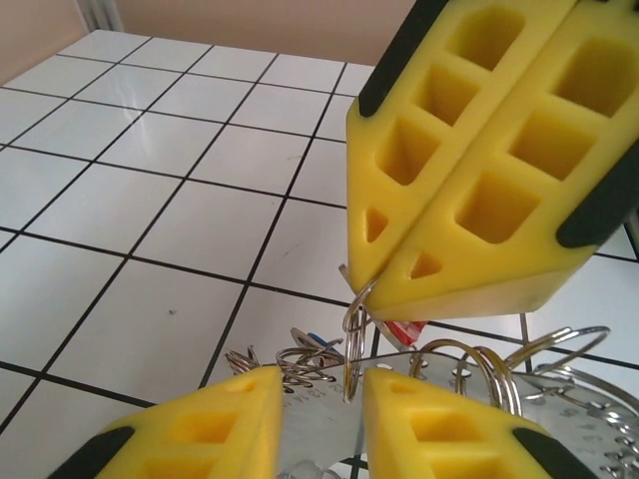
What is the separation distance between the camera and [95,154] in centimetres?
39.8

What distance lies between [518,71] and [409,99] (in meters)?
0.019

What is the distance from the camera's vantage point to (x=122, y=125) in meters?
0.434

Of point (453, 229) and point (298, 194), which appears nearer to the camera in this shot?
point (453, 229)

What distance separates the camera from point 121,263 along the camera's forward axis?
1.003 feet

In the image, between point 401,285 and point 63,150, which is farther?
point 63,150

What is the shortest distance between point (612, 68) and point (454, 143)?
0.026 metres

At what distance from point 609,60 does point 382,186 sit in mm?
41

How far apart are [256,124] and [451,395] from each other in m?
0.410

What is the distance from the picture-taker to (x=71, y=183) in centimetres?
37.0

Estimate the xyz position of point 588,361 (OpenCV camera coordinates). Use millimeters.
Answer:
(181, 80, 260)

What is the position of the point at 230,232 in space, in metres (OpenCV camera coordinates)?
(-0.073, -0.008, 0.331)

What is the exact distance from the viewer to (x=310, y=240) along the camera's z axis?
0.326 metres

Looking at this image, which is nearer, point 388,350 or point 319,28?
point 388,350

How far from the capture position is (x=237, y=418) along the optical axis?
69mm

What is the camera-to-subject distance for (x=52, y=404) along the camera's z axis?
0.764ft

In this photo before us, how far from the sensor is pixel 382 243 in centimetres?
7.6
